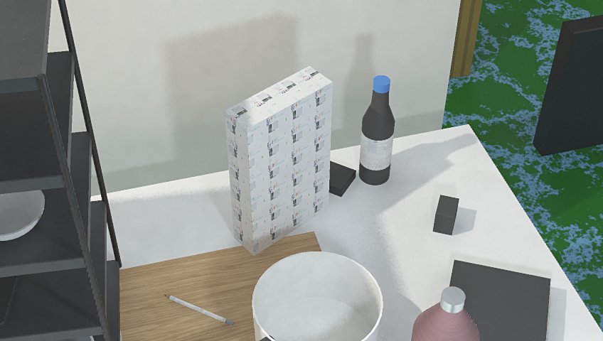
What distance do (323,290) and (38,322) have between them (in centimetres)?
46.8

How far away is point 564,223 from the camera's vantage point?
2.613m

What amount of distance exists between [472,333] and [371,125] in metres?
0.551

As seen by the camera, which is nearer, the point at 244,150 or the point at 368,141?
the point at 244,150

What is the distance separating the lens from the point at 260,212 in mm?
1500

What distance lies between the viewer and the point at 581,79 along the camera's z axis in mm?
2626

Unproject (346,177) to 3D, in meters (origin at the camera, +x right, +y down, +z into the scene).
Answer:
(0.086, 0.013, 1.677)

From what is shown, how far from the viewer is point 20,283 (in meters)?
1.304

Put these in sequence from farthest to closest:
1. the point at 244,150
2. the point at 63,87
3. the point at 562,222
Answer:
the point at 562,222 → the point at 244,150 → the point at 63,87

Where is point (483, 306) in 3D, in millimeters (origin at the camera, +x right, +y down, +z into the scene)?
(296, 221, 1431)

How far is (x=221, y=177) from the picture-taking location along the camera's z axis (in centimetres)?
170.4

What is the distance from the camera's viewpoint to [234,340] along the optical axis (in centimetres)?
143.1

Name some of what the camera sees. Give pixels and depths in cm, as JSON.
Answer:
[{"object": "block", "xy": [446, 214], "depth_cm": 156.8}, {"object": "pencil", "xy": [200, 310], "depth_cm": 146.6}]

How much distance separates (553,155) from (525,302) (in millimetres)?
1480

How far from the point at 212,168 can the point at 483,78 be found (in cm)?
151.4

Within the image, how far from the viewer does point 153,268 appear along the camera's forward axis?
153.9 cm

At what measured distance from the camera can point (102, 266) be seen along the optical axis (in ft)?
4.354
